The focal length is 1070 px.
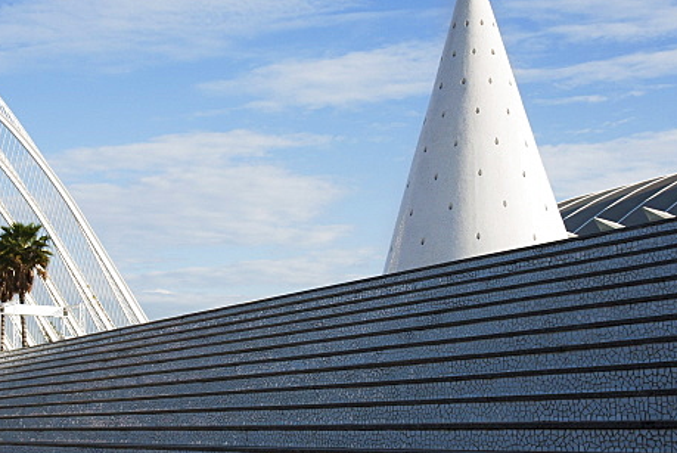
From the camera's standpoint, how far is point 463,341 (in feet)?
25.4

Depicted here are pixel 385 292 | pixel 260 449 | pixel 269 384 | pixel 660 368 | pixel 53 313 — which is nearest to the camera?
pixel 660 368

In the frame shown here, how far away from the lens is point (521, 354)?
6.79 meters

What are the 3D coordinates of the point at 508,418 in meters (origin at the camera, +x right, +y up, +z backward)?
(0.89, -1.01, -5.72)

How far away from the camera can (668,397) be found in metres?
5.04

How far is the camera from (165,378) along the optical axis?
10.2 meters

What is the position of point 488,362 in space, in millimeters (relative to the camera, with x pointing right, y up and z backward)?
(952, -873, -6948)

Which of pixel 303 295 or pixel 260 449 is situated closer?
pixel 260 449

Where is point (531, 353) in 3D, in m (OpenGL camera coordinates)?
(1.18, -0.79, -6.72)

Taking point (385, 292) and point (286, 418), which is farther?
point (385, 292)

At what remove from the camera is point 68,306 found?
38.5 m

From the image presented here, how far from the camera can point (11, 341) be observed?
146 feet

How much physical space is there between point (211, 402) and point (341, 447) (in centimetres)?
251

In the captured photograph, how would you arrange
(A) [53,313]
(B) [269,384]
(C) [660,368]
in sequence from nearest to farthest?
(C) [660,368]
(B) [269,384]
(A) [53,313]

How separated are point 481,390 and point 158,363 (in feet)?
17.5

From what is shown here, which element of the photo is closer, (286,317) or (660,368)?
(660,368)

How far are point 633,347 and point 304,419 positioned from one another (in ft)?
7.36

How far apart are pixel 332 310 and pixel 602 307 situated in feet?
12.3

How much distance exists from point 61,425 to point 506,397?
5.35m

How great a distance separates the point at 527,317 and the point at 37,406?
587 centimetres

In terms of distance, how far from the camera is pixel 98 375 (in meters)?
11.7

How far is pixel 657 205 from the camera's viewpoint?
29401 mm

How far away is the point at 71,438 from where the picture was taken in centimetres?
904
